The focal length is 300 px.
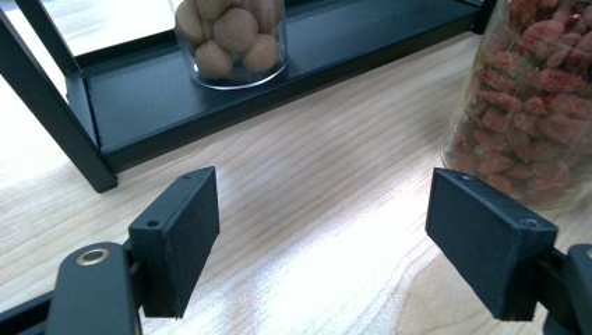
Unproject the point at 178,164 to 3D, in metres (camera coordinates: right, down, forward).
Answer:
(-0.092, -0.003, 0.237)

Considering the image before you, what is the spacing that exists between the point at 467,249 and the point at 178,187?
8.3 cm

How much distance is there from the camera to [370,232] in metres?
0.185

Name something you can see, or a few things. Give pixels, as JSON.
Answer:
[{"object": "berry jar", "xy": [538, 105]}]

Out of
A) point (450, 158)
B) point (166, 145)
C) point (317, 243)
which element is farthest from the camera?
point (166, 145)

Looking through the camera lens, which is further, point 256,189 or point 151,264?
point 256,189

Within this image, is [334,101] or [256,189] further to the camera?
[334,101]

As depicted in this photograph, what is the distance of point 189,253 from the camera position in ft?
0.259

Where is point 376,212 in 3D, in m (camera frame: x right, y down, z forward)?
(0.051, 0.029, 0.194)

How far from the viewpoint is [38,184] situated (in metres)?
0.230

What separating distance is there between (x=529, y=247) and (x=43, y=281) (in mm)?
232

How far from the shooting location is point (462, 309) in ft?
0.498

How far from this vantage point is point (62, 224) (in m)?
0.204

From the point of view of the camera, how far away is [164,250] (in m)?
0.068

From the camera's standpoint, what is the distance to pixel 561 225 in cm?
18.0

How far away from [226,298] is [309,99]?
0.620 feet

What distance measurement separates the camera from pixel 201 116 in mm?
245

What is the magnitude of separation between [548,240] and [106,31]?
0.533m
